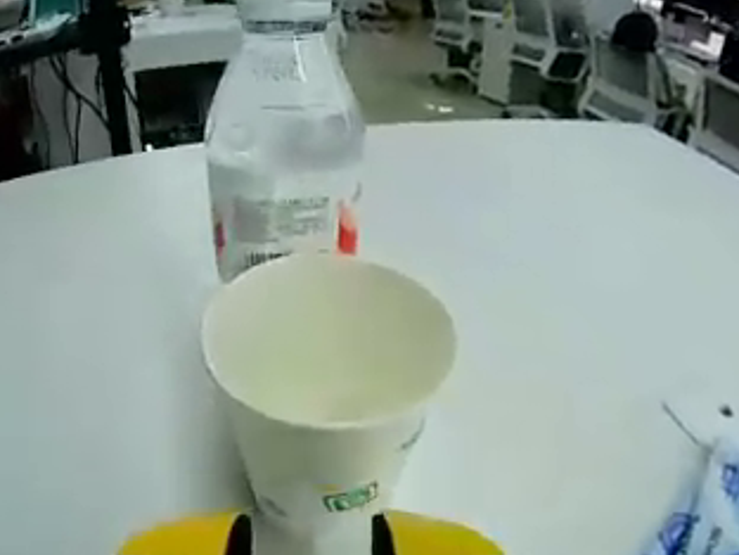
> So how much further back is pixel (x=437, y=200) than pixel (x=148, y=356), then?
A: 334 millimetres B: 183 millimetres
B
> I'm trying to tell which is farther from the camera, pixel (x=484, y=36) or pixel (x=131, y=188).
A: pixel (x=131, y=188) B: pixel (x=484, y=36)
B
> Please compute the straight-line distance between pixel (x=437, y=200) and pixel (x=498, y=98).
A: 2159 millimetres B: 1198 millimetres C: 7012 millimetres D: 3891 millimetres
D
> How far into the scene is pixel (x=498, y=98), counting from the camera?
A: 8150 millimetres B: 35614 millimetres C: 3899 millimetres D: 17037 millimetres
C
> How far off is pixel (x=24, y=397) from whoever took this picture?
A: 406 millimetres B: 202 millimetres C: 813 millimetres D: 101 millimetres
B
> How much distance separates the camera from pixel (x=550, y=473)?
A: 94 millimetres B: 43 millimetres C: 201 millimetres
C
